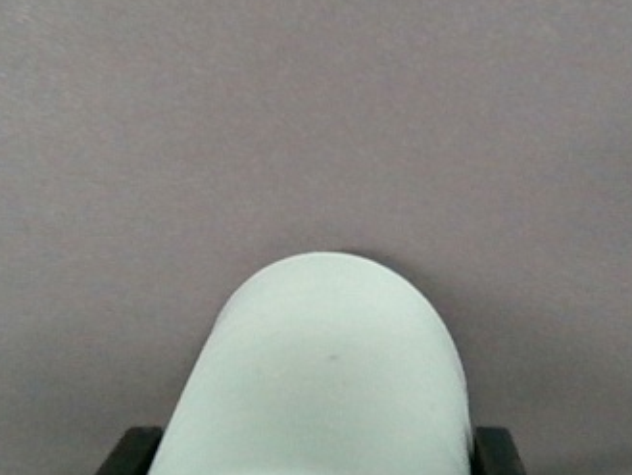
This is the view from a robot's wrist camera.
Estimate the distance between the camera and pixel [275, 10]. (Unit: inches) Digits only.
7.0
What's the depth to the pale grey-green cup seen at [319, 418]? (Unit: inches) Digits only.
4.9
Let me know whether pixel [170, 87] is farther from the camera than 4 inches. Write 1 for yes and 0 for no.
1
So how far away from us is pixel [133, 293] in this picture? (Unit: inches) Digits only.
7.6
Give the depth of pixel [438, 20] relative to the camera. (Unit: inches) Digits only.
6.9
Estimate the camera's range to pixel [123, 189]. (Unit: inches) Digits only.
7.4
